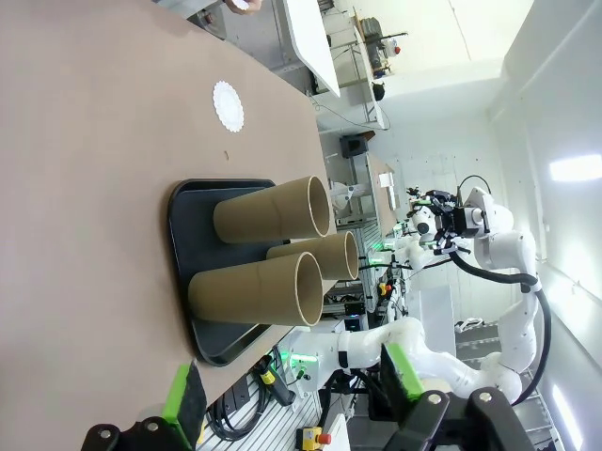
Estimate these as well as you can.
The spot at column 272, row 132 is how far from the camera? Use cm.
About 74.2 centimetres.
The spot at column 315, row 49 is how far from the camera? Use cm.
About 120.7 centimetres.
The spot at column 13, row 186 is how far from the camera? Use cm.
About 21.8 centimetres.
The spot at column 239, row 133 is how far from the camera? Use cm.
About 60.4 centimetres.
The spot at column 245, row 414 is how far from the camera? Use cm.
About 75.5 centimetres.
